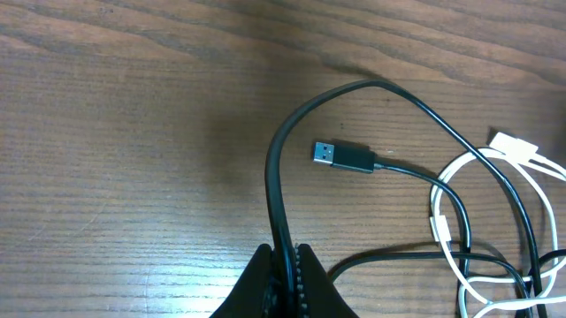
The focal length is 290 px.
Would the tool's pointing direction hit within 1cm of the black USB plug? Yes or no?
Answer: No
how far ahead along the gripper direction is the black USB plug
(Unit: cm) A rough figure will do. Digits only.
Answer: 10
